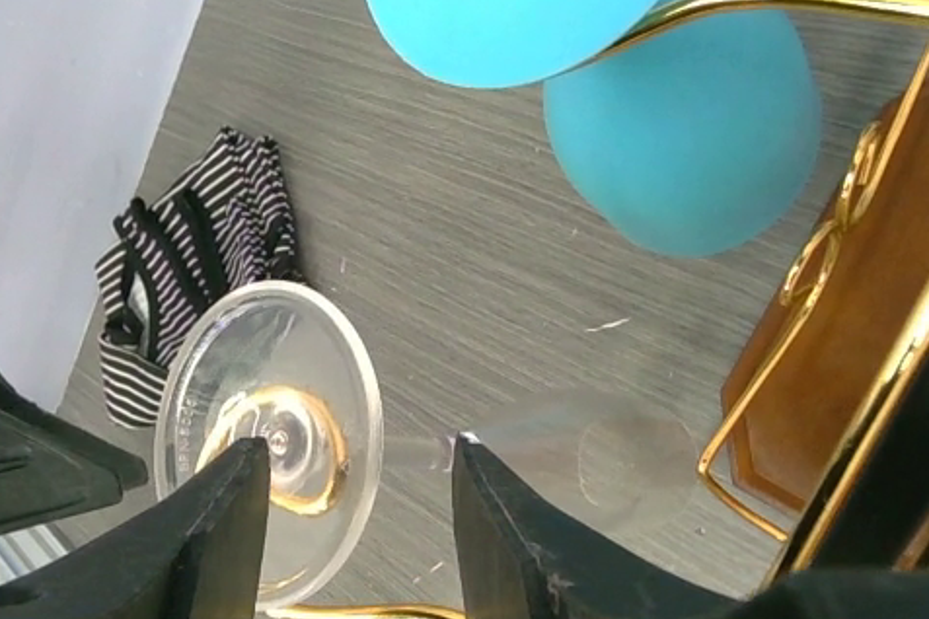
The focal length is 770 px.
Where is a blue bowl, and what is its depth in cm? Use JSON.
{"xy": [684, 137], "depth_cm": 20.7}
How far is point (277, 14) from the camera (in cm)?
57.2
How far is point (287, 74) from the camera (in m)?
0.562
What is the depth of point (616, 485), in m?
0.400
